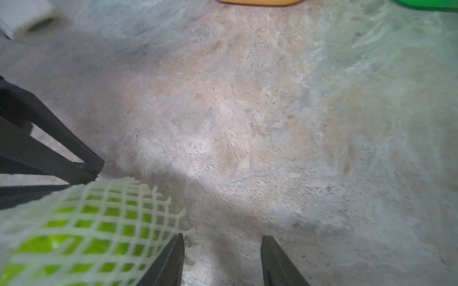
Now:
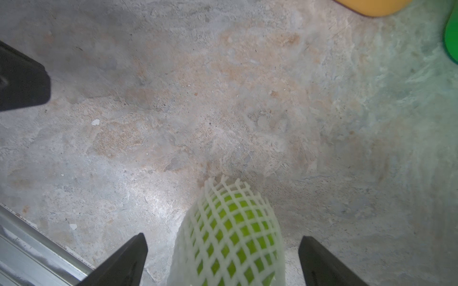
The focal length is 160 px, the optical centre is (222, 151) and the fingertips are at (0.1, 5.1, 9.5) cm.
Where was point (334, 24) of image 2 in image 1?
[255, 22]
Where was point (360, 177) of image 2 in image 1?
[313, 170]
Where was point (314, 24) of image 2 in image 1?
[235, 28]
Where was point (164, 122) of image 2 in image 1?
[100, 142]
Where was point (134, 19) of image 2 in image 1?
[94, 69]
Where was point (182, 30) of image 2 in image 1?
[125, 66]
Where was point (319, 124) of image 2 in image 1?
[248, 115]
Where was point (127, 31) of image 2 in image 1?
[88, 78]
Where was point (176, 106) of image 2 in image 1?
[112, 125]
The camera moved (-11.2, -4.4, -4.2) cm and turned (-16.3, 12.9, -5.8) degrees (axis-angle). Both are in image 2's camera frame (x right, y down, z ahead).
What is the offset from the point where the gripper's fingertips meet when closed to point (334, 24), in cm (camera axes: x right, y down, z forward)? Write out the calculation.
In image 1: (255, 22)
Lens distortion: small
Without the rotation = (255, 22) rotated by (16.3, -12.9, 5.8) degrees = (243, -67)
Disparity in x = 243 - 334 = -91 px
Pixels from centre = 243 - 222 = 21 px
Depth = (focal length · move right - pixels from centre · move ahead) / disparity = (160 · (-11.2) - 21 · (-4.2)) / (-91) = (-1792 - (-88.2)) / (-91) = -1703.8 / (-91) = 18.7 cm
Right of the camera ≈ 13.1 cm
Down from the camera ≈ -13.8 cm
Offset = (right, down, depth) - fingertips = (13.1, -13.8, 18.7) - (0.1, 5.1, 9.5) = (13.0, -18.9, 9.2) cm
Between the fingers? no
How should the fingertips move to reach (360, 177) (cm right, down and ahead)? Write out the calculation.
In image 1: (313, 170)
Lens distortion: small
Without the rotation = (313, 170) rotated by (16.3, -12.9, 5.8) degrees = (270, 131)
Disparity in x = 270 - 360 = -90 px
Pixels from centre = 270 - 222 = 48 px
Depth = (focal length · move right - pixels from centre · move ahead) / disparity = (160 · (-11.2) - 48 · (-4.2)) / (-90) = (-1792 - (-201.6)) / (-90) = -1590.4 / (-90) = 17.7 cm
Right of the camera ≈ 15.4 cm
Down from the camera ≈ 2.6 cm
Offset = (right, down, depth) - fingertips = (15.4, 2.6, 17.7) - (0.1, 5.1, 9.5) = (15.3, -2.5, 8.2) cm
Between the fingers? no
